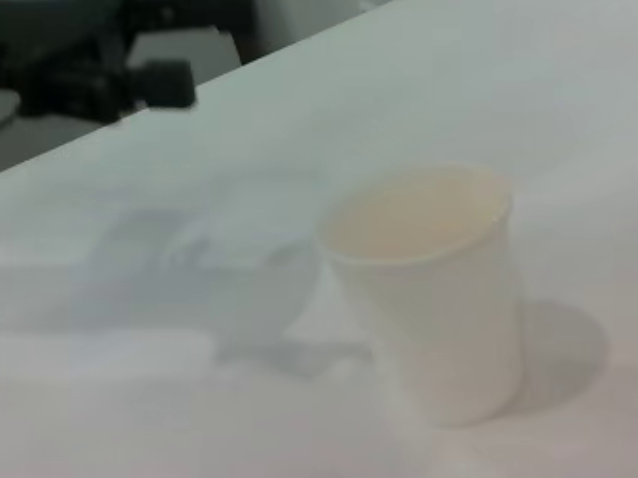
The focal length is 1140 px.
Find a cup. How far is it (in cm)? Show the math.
Position in the image: (427, 278)
Edges: (409, 170), (440, 423)
Size in the image = sqrt((440 - 409)**2 + (423 - 170)**2) = 255 px
True size ~ 10.0 cm
Distance = focal length * true size / size in the image = 1140 * 10.0 / 255 = 44.7 cm
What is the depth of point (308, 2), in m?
2.10
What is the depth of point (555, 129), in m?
0.63
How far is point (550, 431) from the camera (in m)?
0.43
